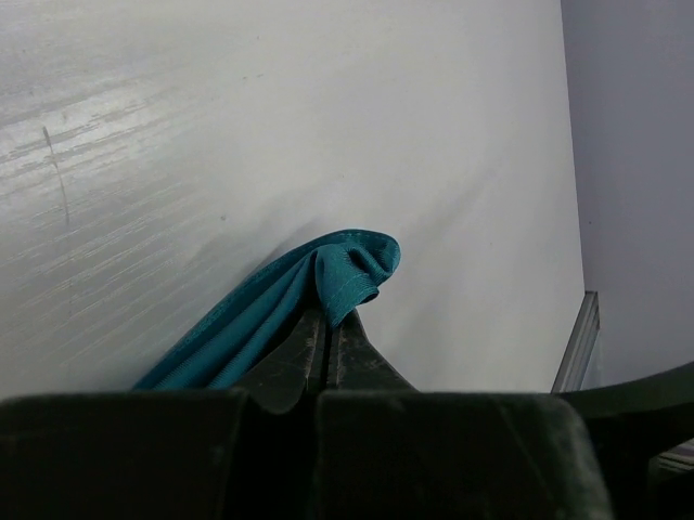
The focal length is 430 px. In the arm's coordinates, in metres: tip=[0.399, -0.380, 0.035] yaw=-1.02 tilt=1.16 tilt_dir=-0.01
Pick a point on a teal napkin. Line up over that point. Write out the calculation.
Teal napkin: at (343, 265)
Spot straight below the gripper: (292, 308)
Offset right in the picture ~ -0.005 m (measured in the arm's xy plane; from this camera angle, the point appears right of the landing spot)
Offset up in the picture ~ 0.016 m
Picture right, in the arm's axes = (cos(yaw), sin(yaw)) = (cos(-1.02), sin(-1.02)) = (0.523, -0.852)
Picture up, in the arm's axes = (-sin(yaw), cos(yaw)) = (0.852, 0.523)
Move = offset right * picture right + offset up * picture up = -0.005 * (0.523, -0.852) + 0.016 * (0.852, 0.523) = (0.011, 0.013) m
Target = tip + move = (0.399, -0.380) + (0.011, 0.013) = (0.410, -0.367) m
Length of the move = sqrt(0.011**2 + 0.013**2) = 0.017 m
Lined up already (within 0.02 m)? 0.017 < 0.02, so yes
